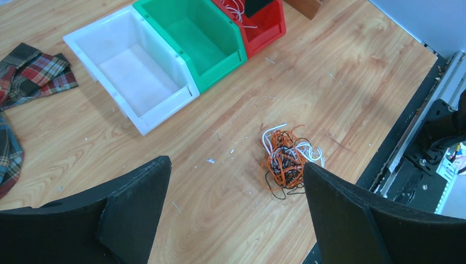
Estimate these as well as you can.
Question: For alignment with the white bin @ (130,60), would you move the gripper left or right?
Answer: left

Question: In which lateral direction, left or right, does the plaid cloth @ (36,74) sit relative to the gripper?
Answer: left

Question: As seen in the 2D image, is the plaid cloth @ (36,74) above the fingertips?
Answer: yes

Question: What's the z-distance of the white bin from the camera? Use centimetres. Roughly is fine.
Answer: 44 cm

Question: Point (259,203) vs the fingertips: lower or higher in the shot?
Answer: lower

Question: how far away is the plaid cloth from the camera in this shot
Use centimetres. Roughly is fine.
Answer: 39 cm

